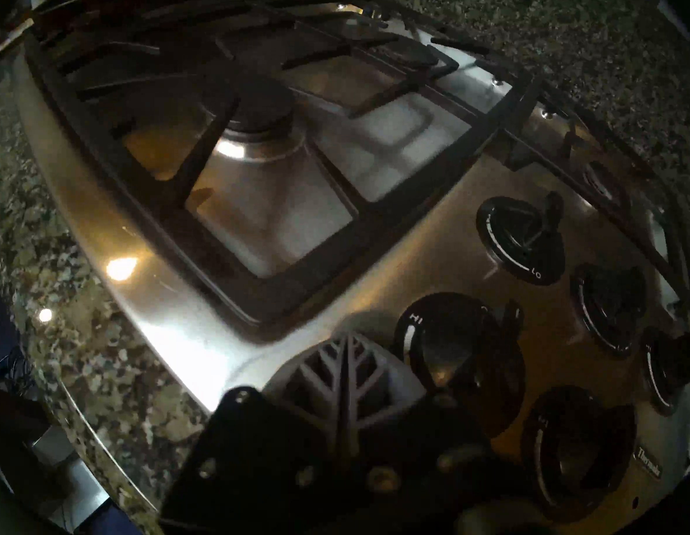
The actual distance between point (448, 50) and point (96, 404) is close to 18.8 in.
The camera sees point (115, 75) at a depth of 6.5 in.
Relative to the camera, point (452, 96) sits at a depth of 8.7 in.
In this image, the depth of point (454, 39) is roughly 13.6 in.
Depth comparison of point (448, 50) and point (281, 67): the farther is point (448, 50).
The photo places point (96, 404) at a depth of 3.8 in.
